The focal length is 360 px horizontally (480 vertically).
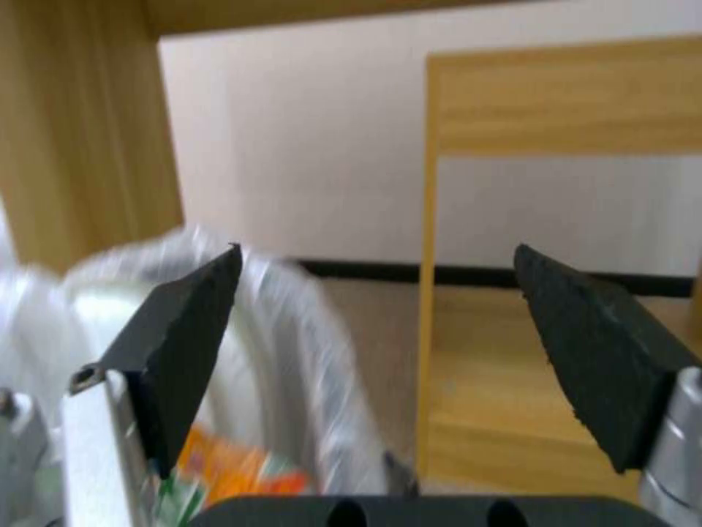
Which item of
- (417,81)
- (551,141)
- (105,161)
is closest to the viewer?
(551,141)

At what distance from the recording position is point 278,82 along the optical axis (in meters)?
1.090

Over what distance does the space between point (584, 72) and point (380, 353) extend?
566mm

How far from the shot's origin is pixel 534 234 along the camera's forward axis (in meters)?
1.067

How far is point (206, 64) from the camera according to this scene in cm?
112.3

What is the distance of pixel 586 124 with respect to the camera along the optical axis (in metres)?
0.414

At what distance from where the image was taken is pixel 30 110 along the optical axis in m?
0.578

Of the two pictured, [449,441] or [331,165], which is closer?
[449,441]

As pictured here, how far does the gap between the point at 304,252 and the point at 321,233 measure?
8.4cm

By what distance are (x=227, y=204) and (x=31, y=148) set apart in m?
0.672

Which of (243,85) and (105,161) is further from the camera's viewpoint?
(243,85)

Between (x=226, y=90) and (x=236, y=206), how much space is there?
286mm

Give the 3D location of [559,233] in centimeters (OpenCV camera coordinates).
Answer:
(61.4, -5.8, 105.2)

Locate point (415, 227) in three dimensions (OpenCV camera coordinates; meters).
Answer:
(0.201, -0.076, 1.128)

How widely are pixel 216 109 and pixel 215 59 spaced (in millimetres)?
113

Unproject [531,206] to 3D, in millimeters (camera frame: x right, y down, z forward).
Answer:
(527, -116, 1048)

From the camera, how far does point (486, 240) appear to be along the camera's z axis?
3.605 feet

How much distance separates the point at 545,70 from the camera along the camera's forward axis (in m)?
0.411

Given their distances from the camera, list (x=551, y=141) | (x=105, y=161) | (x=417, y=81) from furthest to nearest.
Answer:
(x=417, y=81) → (x=105, y=161) → (x=551, y=141)

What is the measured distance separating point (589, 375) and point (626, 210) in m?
1.162

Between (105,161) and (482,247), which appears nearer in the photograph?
(105,161)

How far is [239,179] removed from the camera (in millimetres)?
1211

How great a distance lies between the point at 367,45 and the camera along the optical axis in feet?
3.295
